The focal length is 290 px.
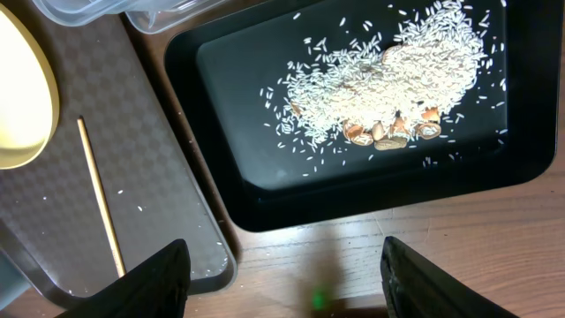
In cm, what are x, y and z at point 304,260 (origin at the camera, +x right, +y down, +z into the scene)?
(2.9, 12.2, 34.0)

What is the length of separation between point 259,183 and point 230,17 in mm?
159

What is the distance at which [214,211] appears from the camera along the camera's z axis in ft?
1.061

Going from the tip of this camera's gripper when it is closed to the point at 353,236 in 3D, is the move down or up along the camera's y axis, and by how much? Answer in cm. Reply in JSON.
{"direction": "down", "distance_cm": 5.2}

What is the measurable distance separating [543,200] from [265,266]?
29.9 cm

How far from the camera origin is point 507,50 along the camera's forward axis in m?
0.225

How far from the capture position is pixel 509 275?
1.038ft

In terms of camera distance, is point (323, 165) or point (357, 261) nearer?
point (323, 165)

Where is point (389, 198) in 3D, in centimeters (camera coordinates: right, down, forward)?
(10.3, 3.8, 26.9)

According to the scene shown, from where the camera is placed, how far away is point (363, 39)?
0.768 feet

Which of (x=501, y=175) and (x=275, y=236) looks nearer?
(x=501, y=175)

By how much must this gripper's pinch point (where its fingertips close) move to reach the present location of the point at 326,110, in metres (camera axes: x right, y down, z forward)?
(0.042, -0.078, 0.166)

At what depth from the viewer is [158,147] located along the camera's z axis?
298mm

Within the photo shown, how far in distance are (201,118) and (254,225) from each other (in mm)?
116

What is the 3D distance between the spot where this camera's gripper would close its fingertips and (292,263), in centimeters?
26.7

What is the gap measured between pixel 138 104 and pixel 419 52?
0.855 feet

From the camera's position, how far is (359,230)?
0.315 meters

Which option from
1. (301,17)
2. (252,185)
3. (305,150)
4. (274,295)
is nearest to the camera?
(301,17)

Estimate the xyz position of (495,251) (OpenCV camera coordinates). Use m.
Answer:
(0.233, 0.101, 0.306)

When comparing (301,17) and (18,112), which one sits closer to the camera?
(301,17)

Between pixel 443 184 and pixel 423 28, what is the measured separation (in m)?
0.136

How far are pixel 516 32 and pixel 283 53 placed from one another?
0.180 meters

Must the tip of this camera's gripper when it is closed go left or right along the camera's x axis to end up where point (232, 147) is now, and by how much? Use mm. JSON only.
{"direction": "left", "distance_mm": 47}

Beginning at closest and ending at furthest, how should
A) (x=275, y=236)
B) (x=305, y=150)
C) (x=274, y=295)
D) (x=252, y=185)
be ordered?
(x=305, y=150), (x=252, y=185), (x=275, y=236), (x=274, y=295)

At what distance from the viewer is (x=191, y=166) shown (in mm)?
302

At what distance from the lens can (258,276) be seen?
14.18 inches

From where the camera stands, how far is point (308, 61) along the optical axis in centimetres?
24.6
